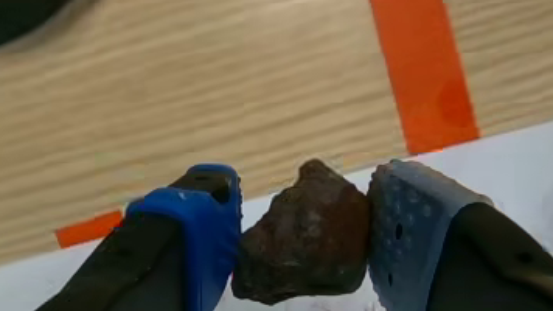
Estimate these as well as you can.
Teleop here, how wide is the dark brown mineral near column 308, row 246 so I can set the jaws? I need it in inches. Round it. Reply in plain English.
The estimated width of the dark brown mineral near column 308, row 246 is 1 inch.
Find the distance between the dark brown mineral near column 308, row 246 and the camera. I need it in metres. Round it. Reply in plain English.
The camera sees the dark brown mineral near column 308, row 246 at a depth of 0.13 metres.
